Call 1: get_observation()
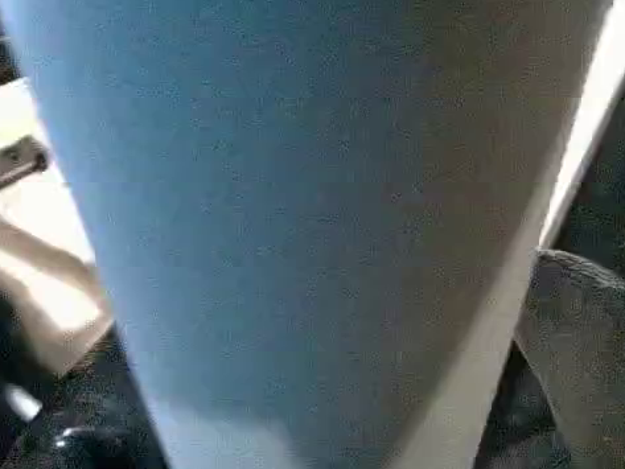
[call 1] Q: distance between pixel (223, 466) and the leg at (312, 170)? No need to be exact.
That's roughly 4 centimeters.
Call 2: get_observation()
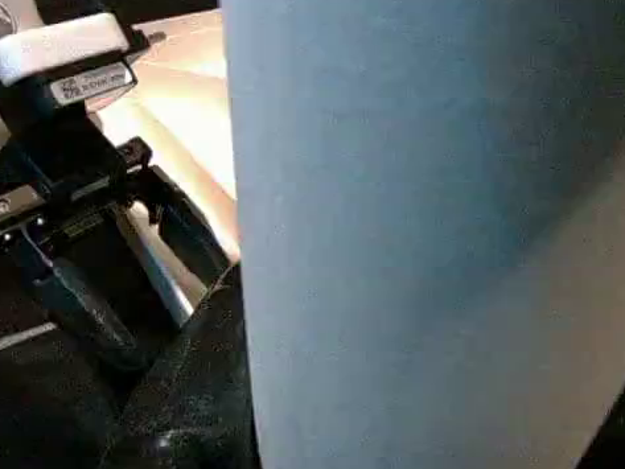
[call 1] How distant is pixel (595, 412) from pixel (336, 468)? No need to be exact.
Just about 4 centimeters.
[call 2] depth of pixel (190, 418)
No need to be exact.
Approximately 7 centimeters.
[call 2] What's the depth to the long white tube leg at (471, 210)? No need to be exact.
I'd estimate 4 centimeters.
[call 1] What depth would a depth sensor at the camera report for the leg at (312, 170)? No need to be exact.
4 centimeters from the camera.
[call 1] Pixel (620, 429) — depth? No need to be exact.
The camera is 7 centimeters from pixel (620, 429).
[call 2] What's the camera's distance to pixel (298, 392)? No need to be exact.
6 centimeters or so.
